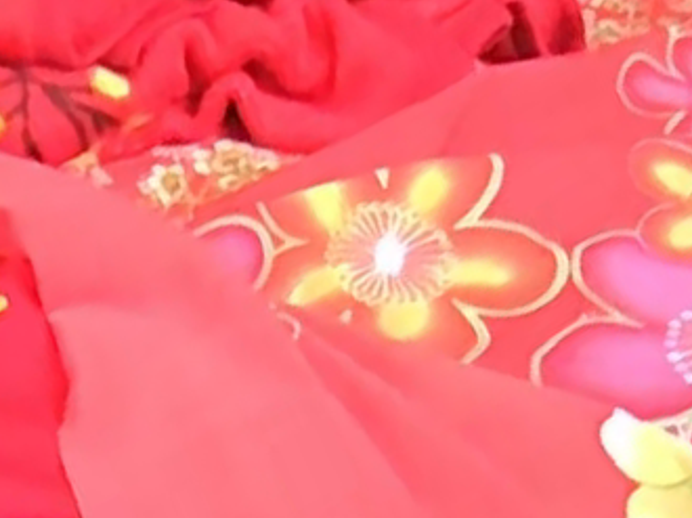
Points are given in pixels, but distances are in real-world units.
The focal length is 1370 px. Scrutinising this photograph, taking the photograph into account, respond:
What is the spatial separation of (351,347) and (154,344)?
3.88 inches

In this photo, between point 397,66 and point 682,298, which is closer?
point 682,298

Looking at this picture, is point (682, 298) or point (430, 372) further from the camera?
point (682, 298)

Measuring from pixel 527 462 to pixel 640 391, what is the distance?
0.266 feet

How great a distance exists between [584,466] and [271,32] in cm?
34.9

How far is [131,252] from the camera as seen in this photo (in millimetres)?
719

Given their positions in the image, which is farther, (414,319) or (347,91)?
(347,91)

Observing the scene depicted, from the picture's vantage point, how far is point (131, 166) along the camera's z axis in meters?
0.819

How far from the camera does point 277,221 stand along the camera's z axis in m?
0.767

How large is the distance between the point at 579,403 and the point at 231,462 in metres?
0.175

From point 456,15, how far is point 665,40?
199mm

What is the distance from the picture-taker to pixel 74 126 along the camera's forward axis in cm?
78.8

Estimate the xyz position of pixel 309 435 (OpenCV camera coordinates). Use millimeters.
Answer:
(-16, 79, 626)

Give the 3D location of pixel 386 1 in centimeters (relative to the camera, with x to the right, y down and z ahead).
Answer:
(2.6, -16.4, 86.5)

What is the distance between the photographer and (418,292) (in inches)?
29.72

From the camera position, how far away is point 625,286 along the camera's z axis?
0.763 metres

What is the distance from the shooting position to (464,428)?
0.651 meters

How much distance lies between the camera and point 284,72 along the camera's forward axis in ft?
2.745

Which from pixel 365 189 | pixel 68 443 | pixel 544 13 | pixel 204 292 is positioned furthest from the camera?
pixel 544 13

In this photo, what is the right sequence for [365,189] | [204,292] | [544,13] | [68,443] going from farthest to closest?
[544,13] > [365,189] > [204,292] > [68,443]

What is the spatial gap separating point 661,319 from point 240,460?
256 mm

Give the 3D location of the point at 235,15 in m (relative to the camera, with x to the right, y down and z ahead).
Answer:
(-0.068, -0.150, 0.844)

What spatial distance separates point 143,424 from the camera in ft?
2.080
